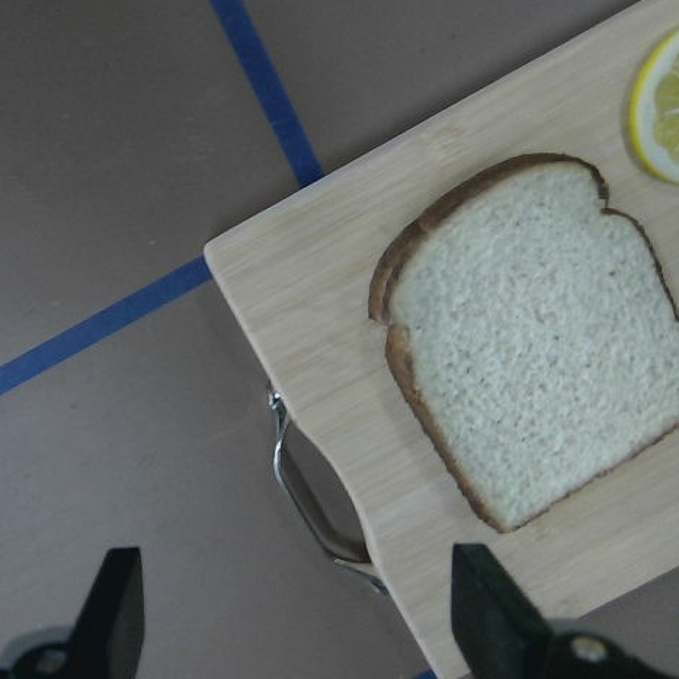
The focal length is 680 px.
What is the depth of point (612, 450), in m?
0.272
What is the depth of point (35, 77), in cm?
23.2
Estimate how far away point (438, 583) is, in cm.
30.0
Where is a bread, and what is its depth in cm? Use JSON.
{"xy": [543, 362], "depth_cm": 25.9}
